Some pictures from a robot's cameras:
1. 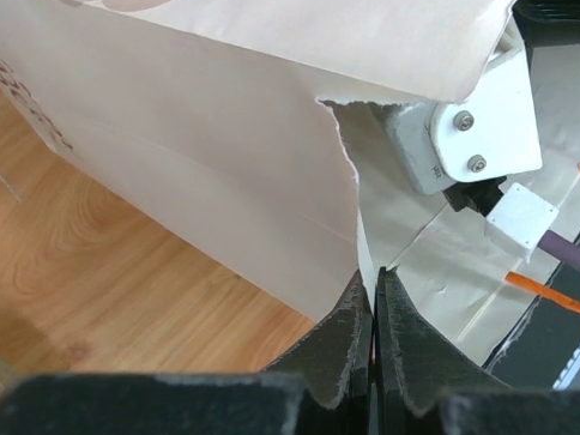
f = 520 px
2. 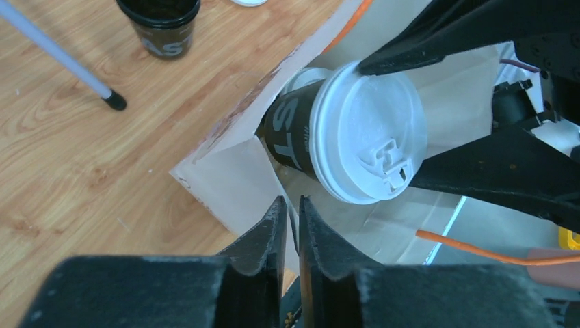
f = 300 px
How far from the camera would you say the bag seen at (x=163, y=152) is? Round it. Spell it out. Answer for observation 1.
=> nineteen centimetres
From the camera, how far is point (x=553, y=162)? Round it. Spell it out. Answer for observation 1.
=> twenty-three centimetres
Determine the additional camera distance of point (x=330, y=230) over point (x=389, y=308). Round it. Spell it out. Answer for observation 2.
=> seven centimetres
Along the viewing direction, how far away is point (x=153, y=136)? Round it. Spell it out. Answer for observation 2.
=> thirty-eight centimetres
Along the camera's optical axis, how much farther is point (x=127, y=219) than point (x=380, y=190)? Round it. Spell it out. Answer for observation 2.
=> eighteen centimetres
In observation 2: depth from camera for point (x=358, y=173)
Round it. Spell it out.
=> seventeen centimetres
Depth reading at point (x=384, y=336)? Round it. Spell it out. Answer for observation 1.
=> nine centimetres
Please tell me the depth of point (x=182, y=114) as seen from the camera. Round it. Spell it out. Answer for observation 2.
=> forty centimetres
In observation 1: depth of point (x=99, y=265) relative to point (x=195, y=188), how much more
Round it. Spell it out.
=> fourteen centimetres
